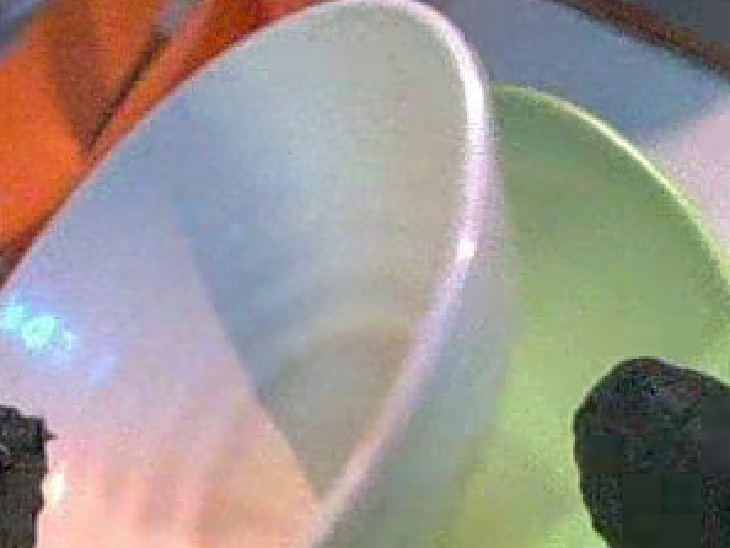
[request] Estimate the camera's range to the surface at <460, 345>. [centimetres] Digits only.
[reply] 12.2
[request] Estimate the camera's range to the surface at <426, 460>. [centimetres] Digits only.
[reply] 12.5
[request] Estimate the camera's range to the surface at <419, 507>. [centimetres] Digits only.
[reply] 12.9
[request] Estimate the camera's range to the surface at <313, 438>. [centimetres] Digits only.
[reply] 22.5
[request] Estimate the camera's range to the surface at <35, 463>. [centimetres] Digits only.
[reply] 9.5
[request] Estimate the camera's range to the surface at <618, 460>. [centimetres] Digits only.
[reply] 10.0
